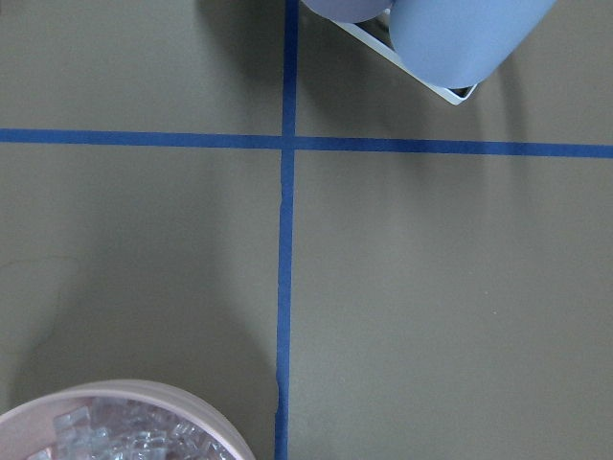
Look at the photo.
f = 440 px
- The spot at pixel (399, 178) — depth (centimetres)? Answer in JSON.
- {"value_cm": 34.0}
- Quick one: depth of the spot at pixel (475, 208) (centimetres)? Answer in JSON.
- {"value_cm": 34.3}
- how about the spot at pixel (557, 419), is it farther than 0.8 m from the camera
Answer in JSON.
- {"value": false}
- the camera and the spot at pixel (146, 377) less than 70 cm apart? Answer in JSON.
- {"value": true}
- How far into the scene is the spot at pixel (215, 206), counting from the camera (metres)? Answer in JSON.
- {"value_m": 0.334}
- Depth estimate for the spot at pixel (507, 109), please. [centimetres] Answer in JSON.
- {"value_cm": 34.3}
